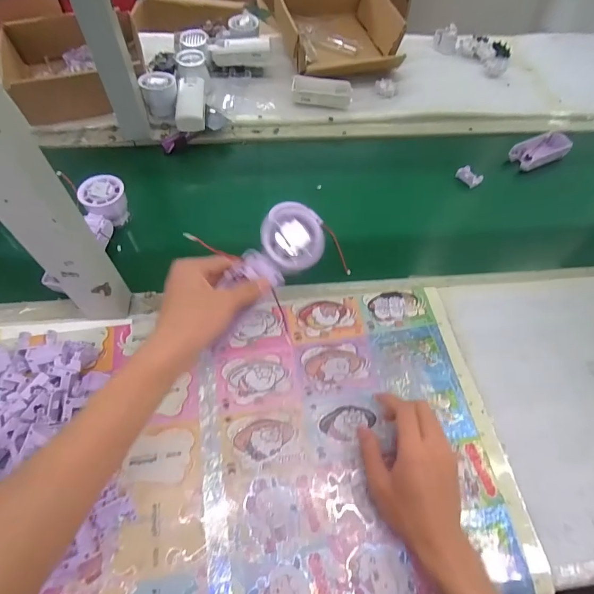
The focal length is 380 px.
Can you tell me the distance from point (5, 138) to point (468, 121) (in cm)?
72.6

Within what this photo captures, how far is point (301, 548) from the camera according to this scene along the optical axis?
0.36 m

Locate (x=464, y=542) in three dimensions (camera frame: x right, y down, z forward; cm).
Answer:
(14.7, 21.6, 33.7)

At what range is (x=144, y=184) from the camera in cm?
66.1

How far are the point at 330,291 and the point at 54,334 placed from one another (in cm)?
32.8

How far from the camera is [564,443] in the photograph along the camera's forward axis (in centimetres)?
42.2

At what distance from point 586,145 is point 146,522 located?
40.77 inches

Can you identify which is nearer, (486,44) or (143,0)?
(486,44)

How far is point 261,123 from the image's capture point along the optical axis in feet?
2.19

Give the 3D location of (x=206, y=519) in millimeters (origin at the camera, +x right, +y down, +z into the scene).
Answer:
(-86, 211, 364)

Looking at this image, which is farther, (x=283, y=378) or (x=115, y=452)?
(x=283, y=378)

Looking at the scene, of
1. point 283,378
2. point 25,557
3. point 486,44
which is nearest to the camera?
point 25,557

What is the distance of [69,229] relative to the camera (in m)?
0.34

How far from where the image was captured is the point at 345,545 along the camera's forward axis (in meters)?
0.36

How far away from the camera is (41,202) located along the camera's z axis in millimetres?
298

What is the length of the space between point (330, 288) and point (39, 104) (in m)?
0.58

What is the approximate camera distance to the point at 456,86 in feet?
2.65

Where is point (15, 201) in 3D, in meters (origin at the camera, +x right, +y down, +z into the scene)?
(-0.215, -0.073, 0.293)

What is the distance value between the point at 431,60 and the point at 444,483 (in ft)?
2.69

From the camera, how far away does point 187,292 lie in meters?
0.34

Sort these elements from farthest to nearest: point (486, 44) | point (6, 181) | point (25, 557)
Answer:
point (486, 44), point (6, 181), point (25, 557)

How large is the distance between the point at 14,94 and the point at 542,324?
2.699 ft

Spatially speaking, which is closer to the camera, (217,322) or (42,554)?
(42,554)
